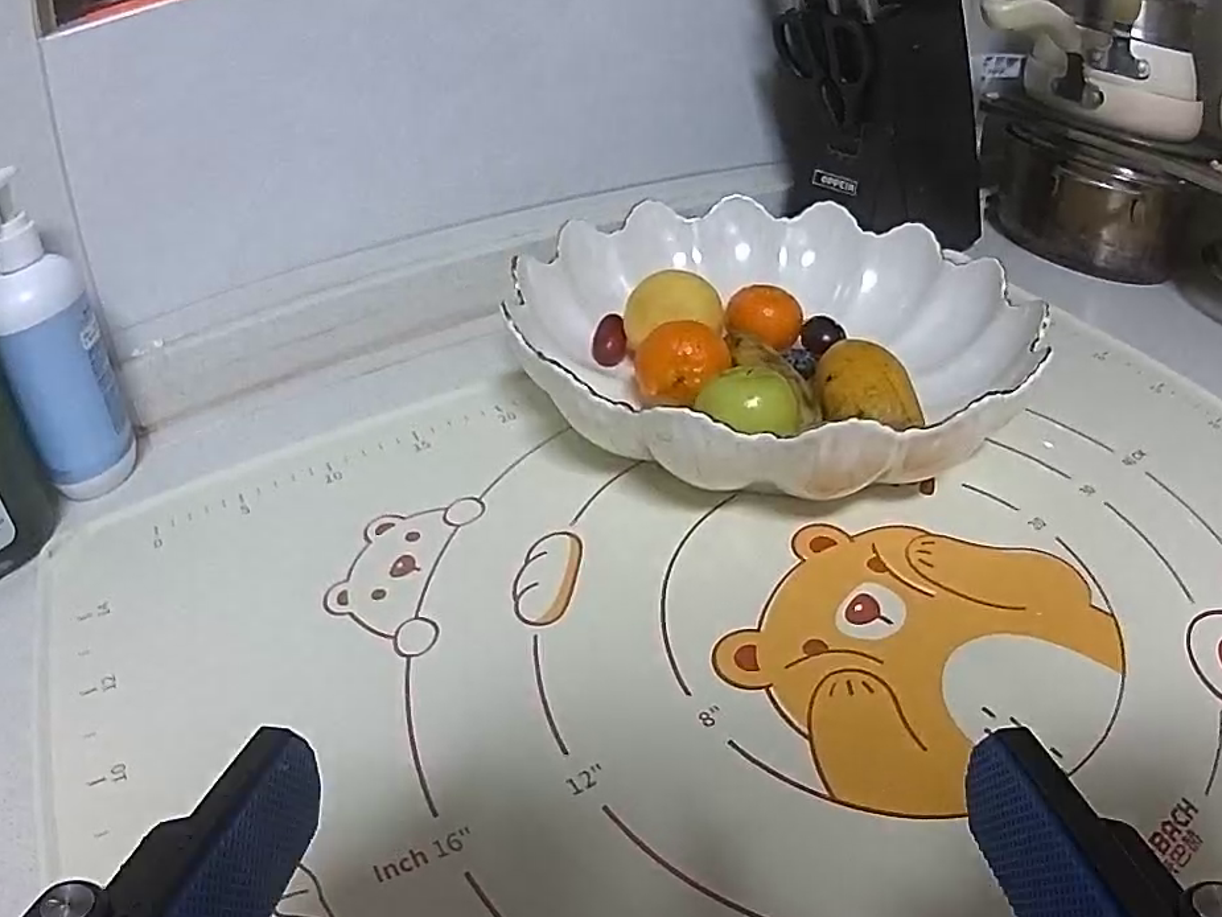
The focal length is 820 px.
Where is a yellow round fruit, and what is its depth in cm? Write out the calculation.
Location: (669, 296)
Endpoints: (624, 315), (717, 295)
Apparent size = √((717 - 624)² + (315 - 295)²) = 95 px
Physical size ≈ 5.1 cm
Depth = focal length · physical size / apparent size = 820 · 5.1 / 95 = 44.0 cm
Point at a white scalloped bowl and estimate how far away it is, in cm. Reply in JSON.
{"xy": [970, 344], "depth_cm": 43.5}
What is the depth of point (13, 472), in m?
0.322
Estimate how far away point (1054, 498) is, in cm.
37.4
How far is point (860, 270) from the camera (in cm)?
49.5
